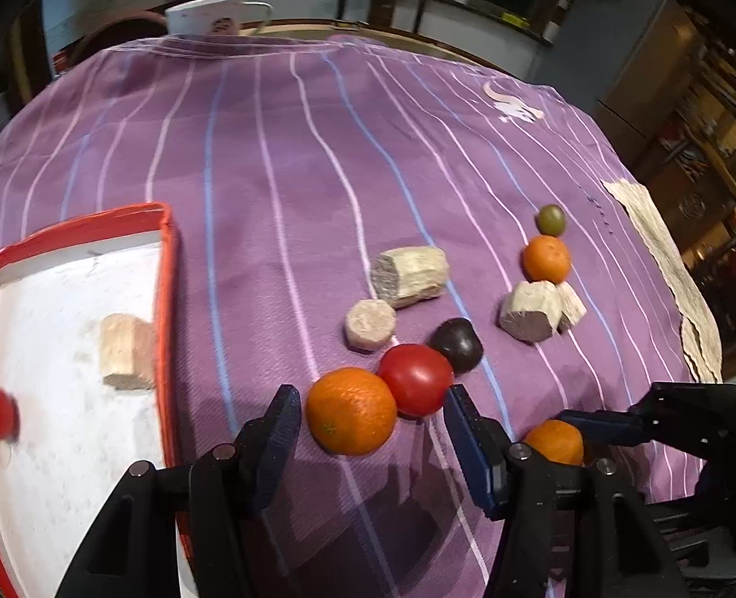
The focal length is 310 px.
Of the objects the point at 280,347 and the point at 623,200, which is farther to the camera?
the point at 623,200

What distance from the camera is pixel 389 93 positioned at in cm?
25.5

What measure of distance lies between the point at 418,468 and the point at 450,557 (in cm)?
5.2

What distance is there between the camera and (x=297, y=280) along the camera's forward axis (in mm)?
153

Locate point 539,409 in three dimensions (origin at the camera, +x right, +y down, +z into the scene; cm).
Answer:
(9.7, 6.2, 14.7)

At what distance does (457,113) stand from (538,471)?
34.7 centimetres

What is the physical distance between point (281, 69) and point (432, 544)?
440 mm

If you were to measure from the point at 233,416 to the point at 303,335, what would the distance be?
0.050 m

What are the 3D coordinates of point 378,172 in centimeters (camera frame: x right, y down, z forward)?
(0.7, -9.0, 20.4)

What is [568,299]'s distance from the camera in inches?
6.53

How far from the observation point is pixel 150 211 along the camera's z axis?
0.127m

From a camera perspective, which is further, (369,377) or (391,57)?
(391,57)

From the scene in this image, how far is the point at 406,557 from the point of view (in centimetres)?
10.1

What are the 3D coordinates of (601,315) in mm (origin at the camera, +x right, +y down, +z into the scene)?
(186, 11, 192)

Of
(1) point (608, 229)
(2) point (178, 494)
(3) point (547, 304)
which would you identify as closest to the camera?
(2) point (178, 494)

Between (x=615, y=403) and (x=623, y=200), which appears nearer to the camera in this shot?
(x=615, y=403)

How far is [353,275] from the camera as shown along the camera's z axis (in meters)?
0.162

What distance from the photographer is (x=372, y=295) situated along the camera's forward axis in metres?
0.160

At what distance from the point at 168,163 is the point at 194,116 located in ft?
0.241

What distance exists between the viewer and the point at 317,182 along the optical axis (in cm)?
18.7

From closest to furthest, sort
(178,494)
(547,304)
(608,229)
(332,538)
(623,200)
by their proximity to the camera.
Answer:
(178,494)
(332,538)
(547,304)
(608,229)
(623,200)

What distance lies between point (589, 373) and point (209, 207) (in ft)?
0.880

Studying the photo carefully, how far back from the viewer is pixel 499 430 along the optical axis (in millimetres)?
84
